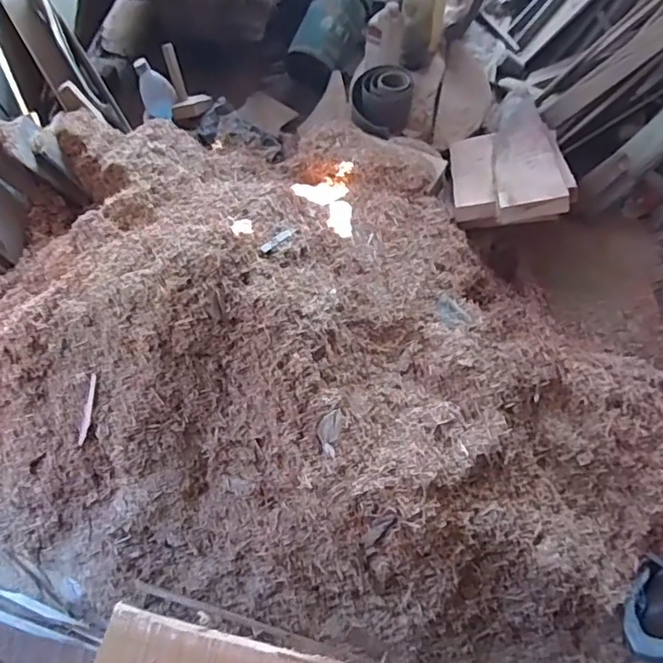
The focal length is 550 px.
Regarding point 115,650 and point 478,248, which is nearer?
point 115,650

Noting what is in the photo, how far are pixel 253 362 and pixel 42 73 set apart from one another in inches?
44.80

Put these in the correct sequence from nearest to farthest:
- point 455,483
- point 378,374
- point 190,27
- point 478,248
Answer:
1. point 455,483
2. point 378,374
3. point 478,248
4. point 190,27

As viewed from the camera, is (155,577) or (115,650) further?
(155,577)

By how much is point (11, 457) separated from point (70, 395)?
0.29m

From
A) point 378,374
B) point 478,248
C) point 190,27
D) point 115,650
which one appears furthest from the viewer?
point 190,27

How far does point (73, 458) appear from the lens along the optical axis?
109.6 centimetres

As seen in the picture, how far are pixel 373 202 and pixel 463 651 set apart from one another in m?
1.00

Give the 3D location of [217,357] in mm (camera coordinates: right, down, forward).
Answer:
(-221, 54, 1036)

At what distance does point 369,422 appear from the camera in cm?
105.5

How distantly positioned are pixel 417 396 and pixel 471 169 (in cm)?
66.7

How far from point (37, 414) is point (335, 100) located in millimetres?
1332

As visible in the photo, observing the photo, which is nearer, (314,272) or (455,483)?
(455,483)

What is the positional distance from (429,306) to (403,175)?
37.5cm

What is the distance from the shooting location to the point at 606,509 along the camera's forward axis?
1156 millimetres

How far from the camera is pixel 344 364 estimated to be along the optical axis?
1100 millimetres

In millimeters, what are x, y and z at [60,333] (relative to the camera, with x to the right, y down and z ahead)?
(-540, 7, 1061)

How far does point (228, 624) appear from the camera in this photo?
106.3cm

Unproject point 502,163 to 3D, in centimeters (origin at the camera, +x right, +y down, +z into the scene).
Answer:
(39.8, -39.0, 138.9)

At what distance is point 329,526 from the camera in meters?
1.00

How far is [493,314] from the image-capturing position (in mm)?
1262

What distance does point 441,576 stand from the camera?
1.02m

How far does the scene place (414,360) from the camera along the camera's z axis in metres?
1.16
